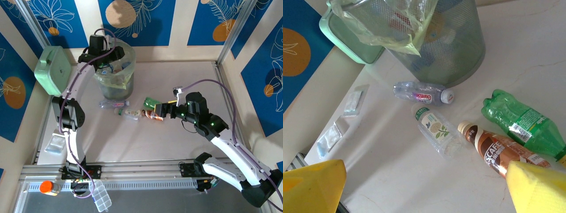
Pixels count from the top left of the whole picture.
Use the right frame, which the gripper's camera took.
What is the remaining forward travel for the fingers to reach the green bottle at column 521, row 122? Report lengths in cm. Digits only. 16.6
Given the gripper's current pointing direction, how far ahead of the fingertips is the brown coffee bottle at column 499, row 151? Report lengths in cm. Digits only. 14.2
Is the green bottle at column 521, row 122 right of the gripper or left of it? right
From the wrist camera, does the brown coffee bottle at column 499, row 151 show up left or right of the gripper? right
